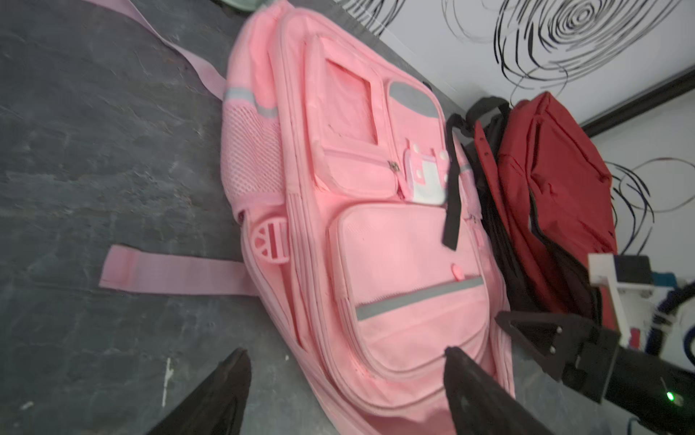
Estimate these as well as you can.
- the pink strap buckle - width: 2.6 cm
